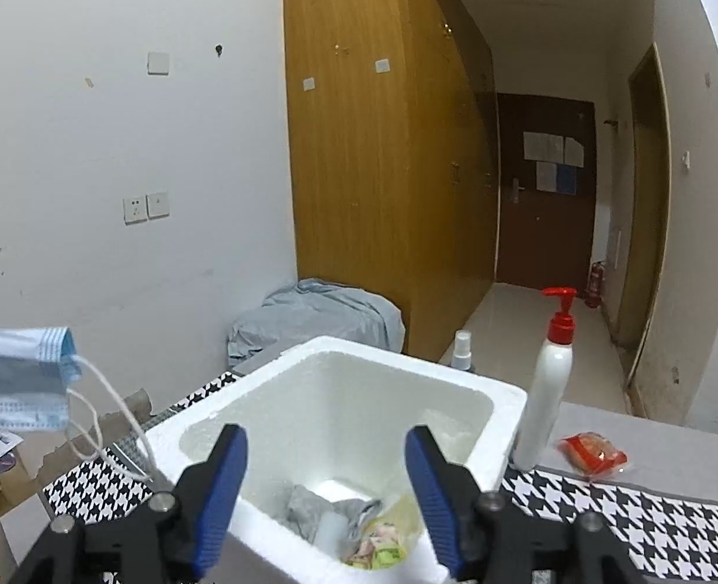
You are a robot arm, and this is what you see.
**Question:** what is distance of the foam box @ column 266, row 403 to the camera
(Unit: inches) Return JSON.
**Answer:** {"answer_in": 9.1}

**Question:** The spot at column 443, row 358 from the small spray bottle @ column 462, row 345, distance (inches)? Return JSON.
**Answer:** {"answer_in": 72.0}

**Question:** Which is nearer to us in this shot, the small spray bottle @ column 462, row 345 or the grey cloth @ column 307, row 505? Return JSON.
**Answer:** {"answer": "grey cloth"}

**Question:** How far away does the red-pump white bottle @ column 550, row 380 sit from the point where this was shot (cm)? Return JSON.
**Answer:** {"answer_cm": 30.2}

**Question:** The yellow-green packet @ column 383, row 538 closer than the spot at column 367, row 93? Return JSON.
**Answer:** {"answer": true}

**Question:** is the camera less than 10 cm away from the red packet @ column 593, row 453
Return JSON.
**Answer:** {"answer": false}

